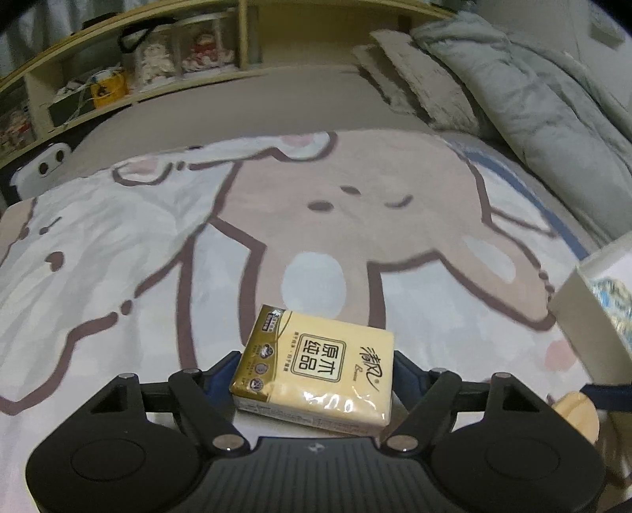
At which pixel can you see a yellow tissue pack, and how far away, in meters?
[316, 364], 0.128 meters

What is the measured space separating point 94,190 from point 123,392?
32.2 centimetres

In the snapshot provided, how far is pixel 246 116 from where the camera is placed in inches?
18.31

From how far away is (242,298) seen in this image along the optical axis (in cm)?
19.0

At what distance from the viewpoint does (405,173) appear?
31.1 cm

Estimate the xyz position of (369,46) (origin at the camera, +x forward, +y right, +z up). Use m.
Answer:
(0.655, 0.164, 0.729)

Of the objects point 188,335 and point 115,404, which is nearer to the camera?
point 115,404

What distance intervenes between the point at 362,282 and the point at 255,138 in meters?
0.263

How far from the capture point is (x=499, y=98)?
1.318 feet

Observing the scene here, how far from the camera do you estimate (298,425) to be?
135mm

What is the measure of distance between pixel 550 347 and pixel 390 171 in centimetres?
24.8

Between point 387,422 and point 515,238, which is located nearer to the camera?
point 387,422

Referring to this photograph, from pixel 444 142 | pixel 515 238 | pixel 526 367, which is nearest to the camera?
pixel 526 367

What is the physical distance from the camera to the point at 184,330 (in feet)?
0.568

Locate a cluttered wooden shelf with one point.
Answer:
[137, 70]

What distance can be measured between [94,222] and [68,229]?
0.122 ft

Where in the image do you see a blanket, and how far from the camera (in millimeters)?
[158, 237], 232 millimeters

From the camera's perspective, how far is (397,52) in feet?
1.743

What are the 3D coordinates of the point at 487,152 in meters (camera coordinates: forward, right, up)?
(0.466, 0.340, 0.269)

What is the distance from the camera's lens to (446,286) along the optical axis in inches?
8.27
